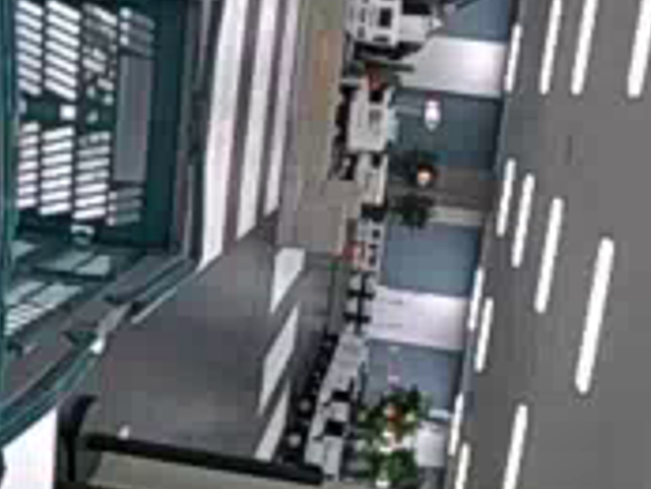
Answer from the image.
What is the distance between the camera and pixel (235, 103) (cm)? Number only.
454.2

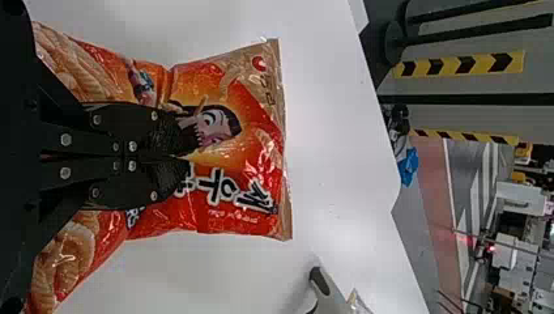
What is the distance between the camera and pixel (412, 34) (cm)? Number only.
234.3

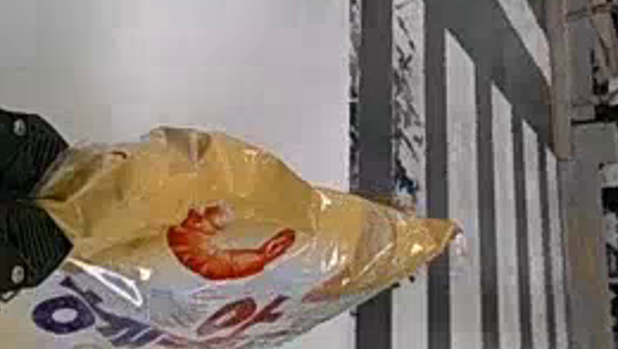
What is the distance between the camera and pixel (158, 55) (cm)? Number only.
38.2

